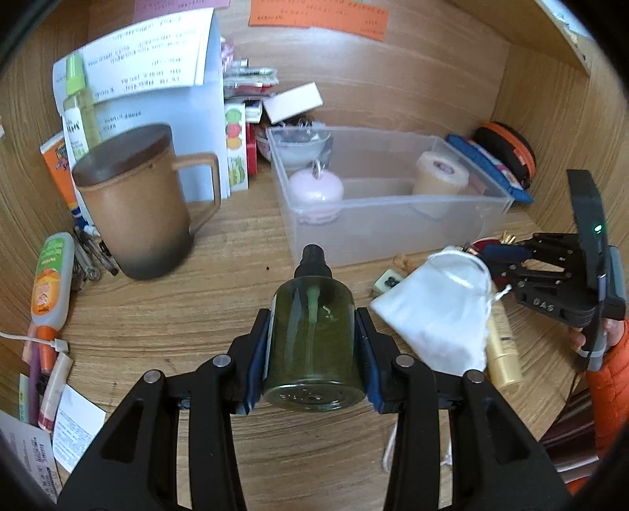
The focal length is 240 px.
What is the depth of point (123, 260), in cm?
15.4
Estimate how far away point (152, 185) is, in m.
0.13
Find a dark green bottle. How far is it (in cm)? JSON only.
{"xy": [311, 368], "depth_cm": 7.6}
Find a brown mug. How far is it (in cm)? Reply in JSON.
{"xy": [127, 181], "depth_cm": 11.7}
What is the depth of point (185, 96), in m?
0.18
